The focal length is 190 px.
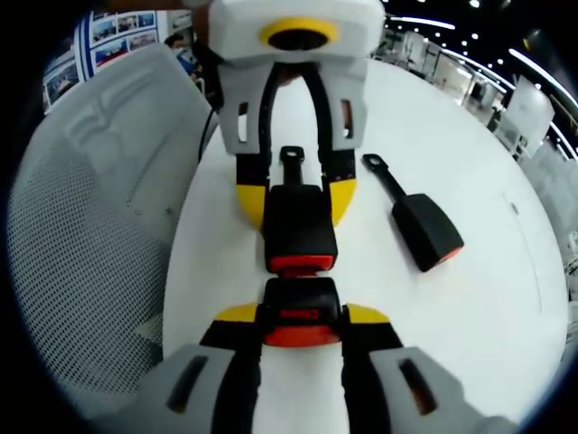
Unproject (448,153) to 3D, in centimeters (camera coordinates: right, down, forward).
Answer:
(29.7, -13.3, 26.7)

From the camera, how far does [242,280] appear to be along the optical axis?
138 millimetres

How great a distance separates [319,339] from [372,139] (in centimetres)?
26.8

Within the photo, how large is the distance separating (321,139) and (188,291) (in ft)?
0.51

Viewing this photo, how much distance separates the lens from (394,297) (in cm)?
13.2

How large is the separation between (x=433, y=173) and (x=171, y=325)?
35.7 cm

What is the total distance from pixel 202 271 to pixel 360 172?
19.4cm

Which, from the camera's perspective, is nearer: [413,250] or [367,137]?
[413,250]

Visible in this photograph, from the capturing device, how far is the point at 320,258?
120mm

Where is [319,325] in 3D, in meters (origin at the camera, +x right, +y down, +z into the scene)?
(0.013, 0.060, 0.098)

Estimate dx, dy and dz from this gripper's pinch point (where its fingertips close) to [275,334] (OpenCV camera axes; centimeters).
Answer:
(-1.6, 0.5, -2.7)

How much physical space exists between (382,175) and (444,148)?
0.23 meters

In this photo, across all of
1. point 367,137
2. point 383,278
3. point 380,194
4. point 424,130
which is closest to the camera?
point 383,278

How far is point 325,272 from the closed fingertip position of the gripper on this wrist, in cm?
3.4

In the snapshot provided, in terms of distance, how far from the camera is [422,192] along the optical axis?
0.20 meters

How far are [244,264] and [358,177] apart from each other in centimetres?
15.1

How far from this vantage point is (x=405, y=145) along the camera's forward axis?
0.842 feet

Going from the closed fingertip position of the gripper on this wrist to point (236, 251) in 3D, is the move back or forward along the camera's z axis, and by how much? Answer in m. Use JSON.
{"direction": "forward", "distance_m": 0.026}

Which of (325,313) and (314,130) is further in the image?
(314,130)

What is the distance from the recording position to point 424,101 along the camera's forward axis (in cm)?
46.2

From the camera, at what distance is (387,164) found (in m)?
0.22

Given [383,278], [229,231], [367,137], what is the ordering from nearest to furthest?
[383,278] → [229,231] → [367,137]

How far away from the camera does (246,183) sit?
12.7cm

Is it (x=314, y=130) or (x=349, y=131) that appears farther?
(x=314, y=130)

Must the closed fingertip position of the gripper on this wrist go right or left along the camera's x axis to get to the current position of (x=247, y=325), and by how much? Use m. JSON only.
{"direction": "left", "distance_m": 0.027}

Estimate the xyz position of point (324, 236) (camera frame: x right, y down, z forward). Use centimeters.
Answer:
(1.9, 1.0, 12.6)

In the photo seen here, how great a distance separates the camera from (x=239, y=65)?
7.7 centimetres
